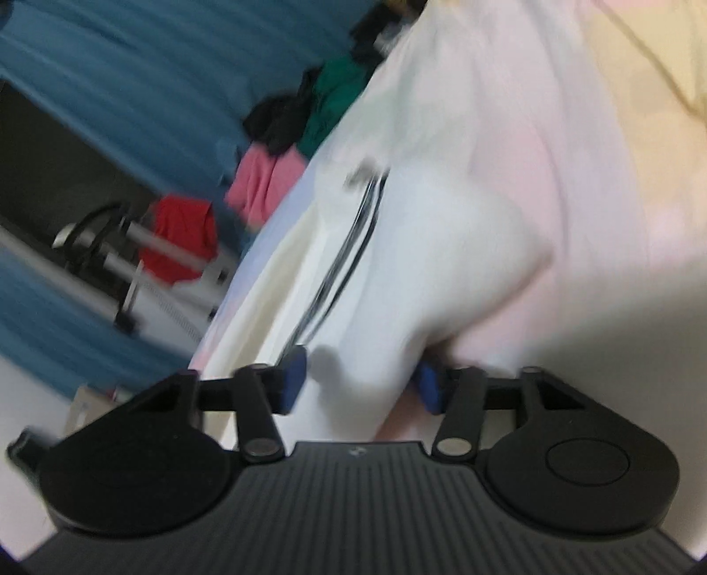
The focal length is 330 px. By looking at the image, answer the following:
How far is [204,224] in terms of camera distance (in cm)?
103.4

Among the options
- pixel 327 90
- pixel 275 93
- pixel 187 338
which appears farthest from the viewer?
pixel 187 338

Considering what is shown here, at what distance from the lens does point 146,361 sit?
56.81 inches

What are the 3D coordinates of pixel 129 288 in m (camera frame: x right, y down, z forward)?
(-1.191, 0.001, 1.393)

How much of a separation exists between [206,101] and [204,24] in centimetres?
36.1

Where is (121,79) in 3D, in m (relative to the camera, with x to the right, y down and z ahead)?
(-1.009, -0.880, 0.893)

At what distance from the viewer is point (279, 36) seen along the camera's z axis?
1040mm

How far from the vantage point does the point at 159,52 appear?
90.7 cm

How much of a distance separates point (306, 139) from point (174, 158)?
0.648 metres

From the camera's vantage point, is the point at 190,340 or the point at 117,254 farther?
the point at 190,340

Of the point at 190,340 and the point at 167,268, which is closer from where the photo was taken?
the point at 167,268

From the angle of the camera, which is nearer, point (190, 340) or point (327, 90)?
point (327, 90)

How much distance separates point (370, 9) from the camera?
1.058m

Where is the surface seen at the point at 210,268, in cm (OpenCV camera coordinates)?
(-55.9, -7.3, 113.4)

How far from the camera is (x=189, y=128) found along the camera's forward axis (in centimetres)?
111.2

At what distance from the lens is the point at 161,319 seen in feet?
4.973

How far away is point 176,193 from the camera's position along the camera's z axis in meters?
1.181

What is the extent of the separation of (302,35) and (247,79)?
29.9cm

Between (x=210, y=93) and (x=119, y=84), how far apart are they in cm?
44.7

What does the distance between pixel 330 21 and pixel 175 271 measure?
120.4cm

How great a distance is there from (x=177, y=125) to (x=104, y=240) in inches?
22.50

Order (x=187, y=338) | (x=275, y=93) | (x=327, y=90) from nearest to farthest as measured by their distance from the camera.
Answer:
(x=327, y=90), (x=275, y=93), (x=187, y=338)

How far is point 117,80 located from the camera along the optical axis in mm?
887
